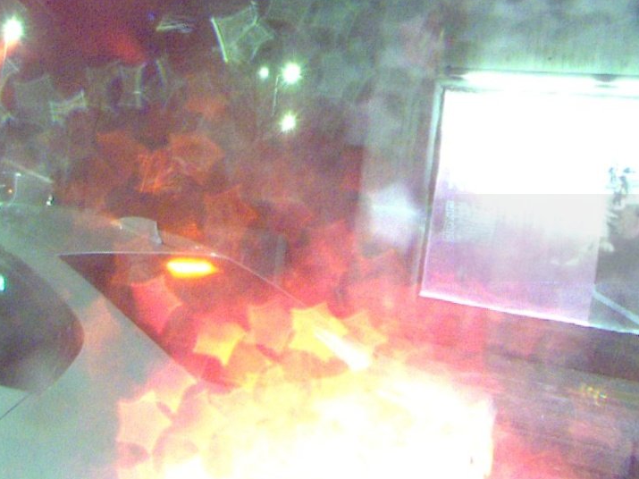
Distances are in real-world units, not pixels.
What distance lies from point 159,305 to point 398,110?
8948mm

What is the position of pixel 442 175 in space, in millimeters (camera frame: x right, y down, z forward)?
(1445, -753, 11131)

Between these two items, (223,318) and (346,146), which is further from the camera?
(346,146)

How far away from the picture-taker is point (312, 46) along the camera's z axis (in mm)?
36978

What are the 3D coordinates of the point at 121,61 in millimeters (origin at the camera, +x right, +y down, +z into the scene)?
(-6909, -6003, 29943)

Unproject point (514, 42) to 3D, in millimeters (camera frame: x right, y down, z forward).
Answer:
(2263, -2275, 11017)

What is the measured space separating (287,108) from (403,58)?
83.1ft

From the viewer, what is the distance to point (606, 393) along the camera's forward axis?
9963mm

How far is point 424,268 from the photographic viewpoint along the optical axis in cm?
1115

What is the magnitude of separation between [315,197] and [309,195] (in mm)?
228

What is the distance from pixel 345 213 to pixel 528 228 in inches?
174

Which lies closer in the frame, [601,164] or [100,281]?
[100,281]

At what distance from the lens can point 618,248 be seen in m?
10.5

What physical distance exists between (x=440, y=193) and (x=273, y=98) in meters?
26.3

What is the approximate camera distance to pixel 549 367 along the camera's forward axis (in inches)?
417

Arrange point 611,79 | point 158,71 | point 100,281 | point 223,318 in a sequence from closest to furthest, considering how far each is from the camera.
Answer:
point 100,281
point 223,318
point 611,79
point 158,71

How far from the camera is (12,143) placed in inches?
2718

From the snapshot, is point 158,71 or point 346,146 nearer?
point 346,146

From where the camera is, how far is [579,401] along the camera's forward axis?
29.1ft

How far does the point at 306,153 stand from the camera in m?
17.5

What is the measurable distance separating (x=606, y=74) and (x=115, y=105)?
66.9ft

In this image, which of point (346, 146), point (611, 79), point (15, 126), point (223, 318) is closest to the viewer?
point (223, 318)

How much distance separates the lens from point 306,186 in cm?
1616
